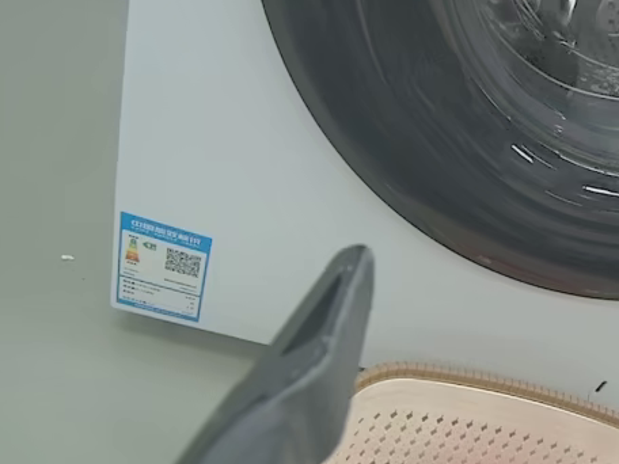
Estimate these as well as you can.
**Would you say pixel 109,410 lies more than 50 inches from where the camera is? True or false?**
false

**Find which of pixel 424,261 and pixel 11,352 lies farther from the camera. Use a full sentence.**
When pixel 424,261 and pixel 11,352 are compared by camera distance, the farther is pixel 11,352.

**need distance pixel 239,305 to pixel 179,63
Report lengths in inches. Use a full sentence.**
Going straight from pixel 239,305 to pixel 179,63 covers 8.8 inches.

